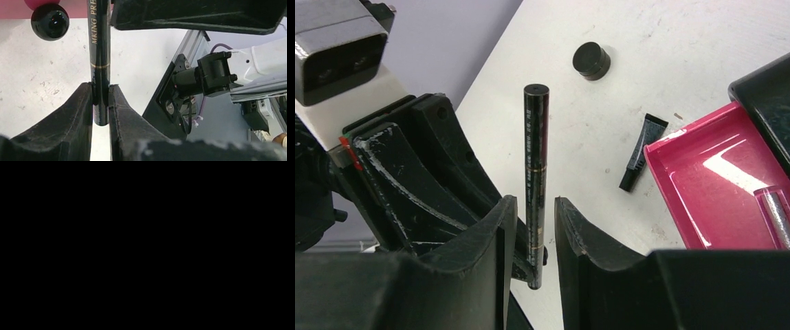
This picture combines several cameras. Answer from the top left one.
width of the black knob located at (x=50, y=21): 1.2 in
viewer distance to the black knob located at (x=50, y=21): 8.1 in
